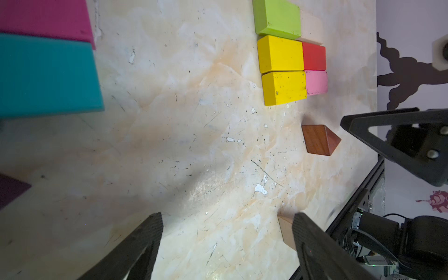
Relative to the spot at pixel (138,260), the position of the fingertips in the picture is higher.
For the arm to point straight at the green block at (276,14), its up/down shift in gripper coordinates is 0.116 metres up.
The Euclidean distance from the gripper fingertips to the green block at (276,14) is 0.172 metres.
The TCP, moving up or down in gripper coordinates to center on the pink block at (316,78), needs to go 0.057 metres up.
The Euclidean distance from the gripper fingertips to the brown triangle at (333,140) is 0.181 metres.
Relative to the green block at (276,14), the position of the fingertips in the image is lower.
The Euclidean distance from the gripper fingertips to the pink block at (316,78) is 0.196 metres.
